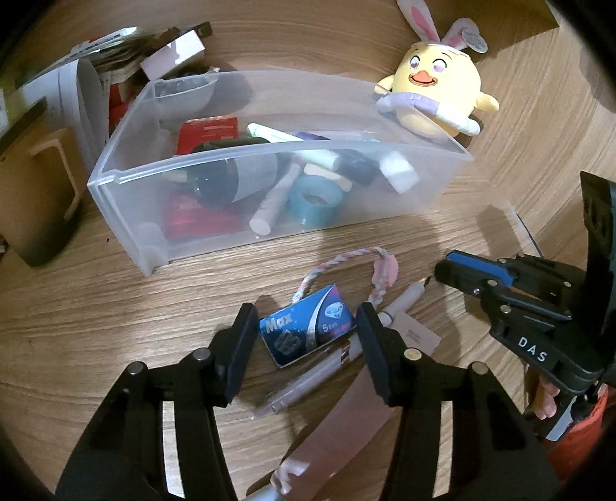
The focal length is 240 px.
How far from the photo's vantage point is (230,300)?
0.13 m

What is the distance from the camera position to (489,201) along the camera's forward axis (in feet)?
0.88

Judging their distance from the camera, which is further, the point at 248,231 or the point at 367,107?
the point at 367,107

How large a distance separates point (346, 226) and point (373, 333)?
0.345 feet

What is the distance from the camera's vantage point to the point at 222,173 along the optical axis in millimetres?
96

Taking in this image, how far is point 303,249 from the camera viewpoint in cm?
16.1

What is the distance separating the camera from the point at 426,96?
0.841 feet

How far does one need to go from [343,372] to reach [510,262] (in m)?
0.15

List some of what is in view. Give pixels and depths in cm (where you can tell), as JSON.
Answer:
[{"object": "brown mug", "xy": [34, 192]}, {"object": "clear plastic bin", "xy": [269, 158]}, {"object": "pen", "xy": [400, 304], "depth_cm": 13.6}, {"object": "pink sachet", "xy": [346, 416], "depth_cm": 9.1}, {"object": "braided bracelet", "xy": [384, 271]}]

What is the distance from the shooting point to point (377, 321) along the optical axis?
0.10 meters

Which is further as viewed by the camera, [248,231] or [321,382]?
[248,231]

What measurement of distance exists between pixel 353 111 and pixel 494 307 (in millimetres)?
262

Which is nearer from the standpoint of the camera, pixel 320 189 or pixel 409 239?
pixel 320 189

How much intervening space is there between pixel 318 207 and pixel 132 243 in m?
0.11

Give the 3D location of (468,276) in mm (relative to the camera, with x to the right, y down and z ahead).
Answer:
(109, 18, 134)

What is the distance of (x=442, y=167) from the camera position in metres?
0.15

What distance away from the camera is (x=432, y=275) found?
0.551 feet

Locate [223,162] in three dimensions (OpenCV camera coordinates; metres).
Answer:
(-0.036, -0.037, 0.091)
